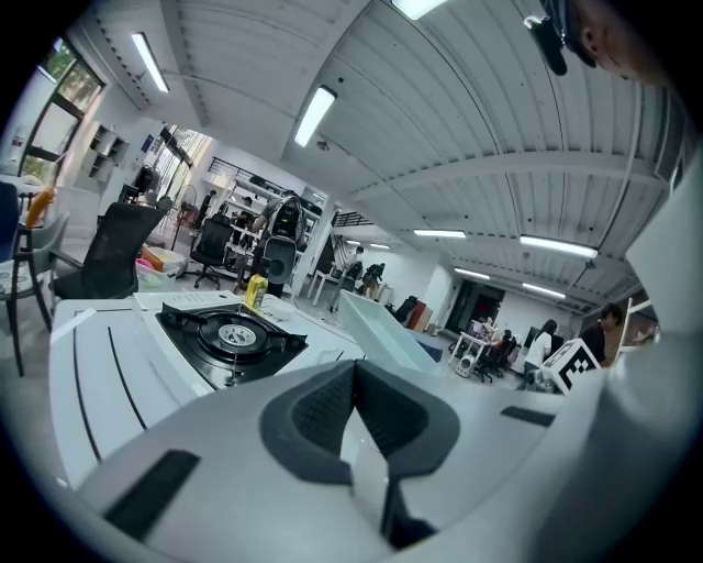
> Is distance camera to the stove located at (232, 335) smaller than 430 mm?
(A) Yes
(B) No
(A) Yes
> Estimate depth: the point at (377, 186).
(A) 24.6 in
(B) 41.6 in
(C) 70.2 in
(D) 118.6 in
(D) 118.6 in
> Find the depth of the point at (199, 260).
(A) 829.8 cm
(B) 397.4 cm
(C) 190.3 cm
(C) 190.3 cm
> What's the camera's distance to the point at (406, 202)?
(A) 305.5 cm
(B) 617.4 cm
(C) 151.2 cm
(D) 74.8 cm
(A) 305.5 cm
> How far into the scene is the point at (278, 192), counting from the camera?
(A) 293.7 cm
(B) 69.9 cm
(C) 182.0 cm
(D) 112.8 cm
(A) 293.7 cm
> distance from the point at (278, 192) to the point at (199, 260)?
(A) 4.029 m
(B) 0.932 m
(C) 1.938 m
(C) 1.938 m
